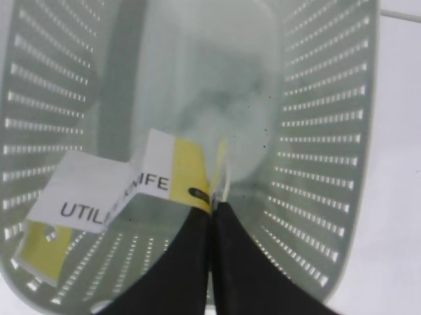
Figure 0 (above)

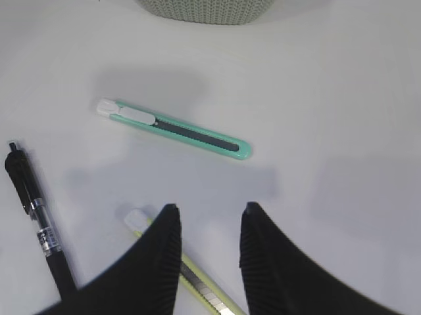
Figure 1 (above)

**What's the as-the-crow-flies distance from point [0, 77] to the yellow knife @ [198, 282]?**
About 23.7 centimetres apart.

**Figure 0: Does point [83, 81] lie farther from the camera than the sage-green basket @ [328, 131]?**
yes

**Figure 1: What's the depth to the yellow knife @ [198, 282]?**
About 22.9 centimetres.

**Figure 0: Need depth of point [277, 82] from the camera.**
The depth is 23.6 centimetres.

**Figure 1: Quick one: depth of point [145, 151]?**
Close to 26.2 centimetres.

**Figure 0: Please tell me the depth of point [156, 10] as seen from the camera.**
22.8 centimetres.

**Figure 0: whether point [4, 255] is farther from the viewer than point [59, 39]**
no

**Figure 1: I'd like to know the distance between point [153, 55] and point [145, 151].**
Roughly 8.8 centimetres in a straight line.

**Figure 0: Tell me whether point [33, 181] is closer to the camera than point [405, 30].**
yes

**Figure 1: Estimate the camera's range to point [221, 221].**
Roughly 24.8 centimetres.

